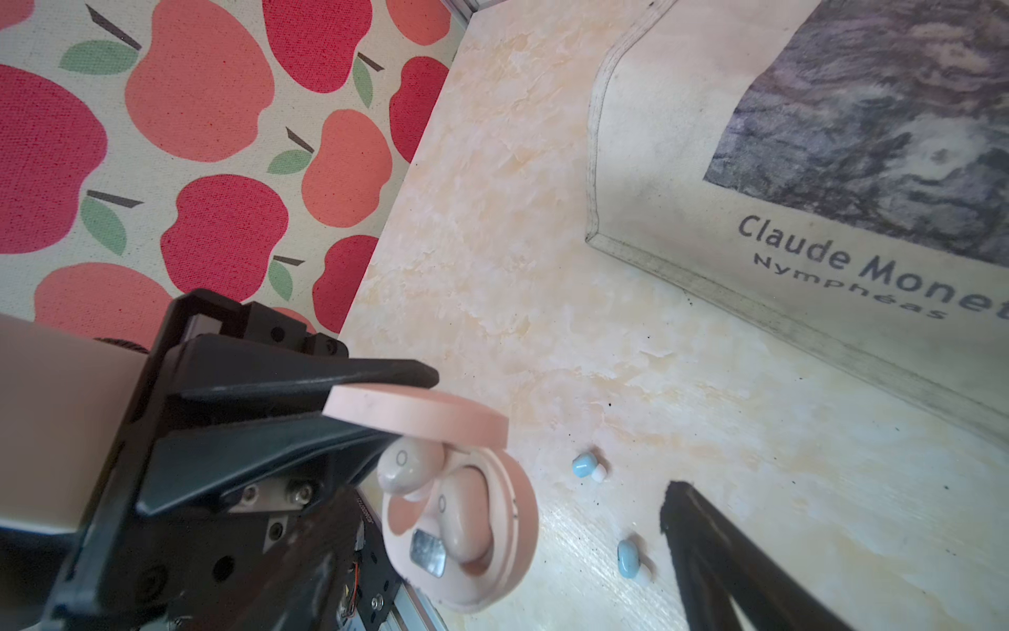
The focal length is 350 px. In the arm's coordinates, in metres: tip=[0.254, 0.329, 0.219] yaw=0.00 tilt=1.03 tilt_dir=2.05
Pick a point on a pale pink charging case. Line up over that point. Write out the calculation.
Pale pink charging case: pixel (507, 547)
Going straight down, the gripper lands at: (509, 505)
Gap right in the image ~ 0.000 m
Gap up in the image ~ -0.009 m
Image right, in the arm's axes = (cos(yaw), sin(yaw)) = (cos(0.00), sin(0.00)) = (1.000, 0.000)
Image up, in the arm's axes = (-sin(yaw), cos(yaw)) = (0.000, 1.000)
Move = gap right * image right + gap up * image up = 0.000 * (1.000, 0.000) + (-0.009) * (0.000, 1.000) = (0.000, -0.009) m
Target = tip + move = (0.254, 0.329) + (0.000, -0.009) = (0.254, 0.320) m
Length of the move = sqrt(0.000**2 + (-0.009)**2) = 0.009 m
Lined up before moving (within 0.02 m)? 0.009 < 0.02, so yes
